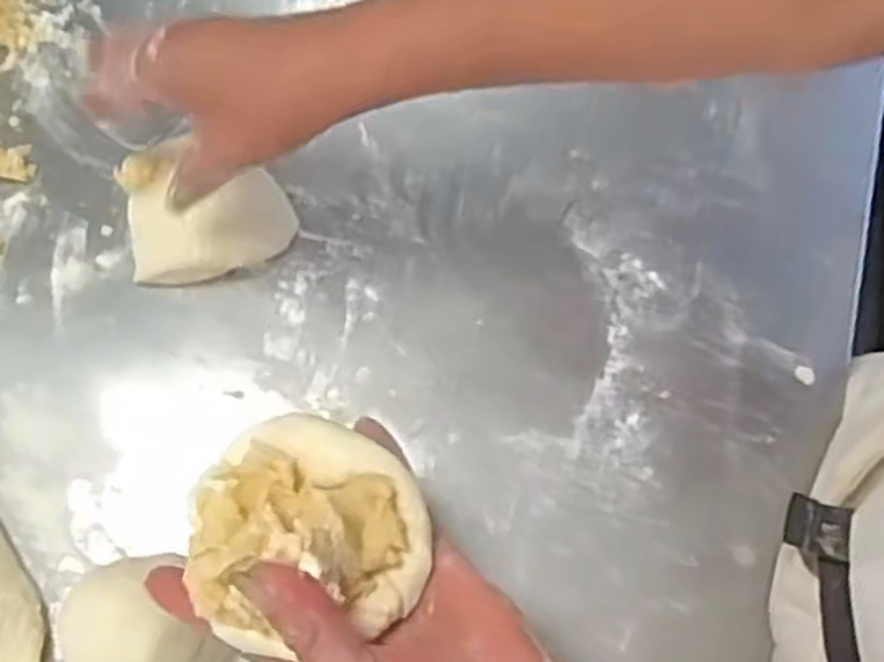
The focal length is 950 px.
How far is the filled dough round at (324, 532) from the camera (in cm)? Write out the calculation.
Opposite edges: (189, 537), (433, 537)
Actual size ≈ 9.6 cm
Size in the image = 433 - 189 = 244 px
Depth = focal length * actual size / size in the image = 950 * 9.6 / 244 = 37.4 cm
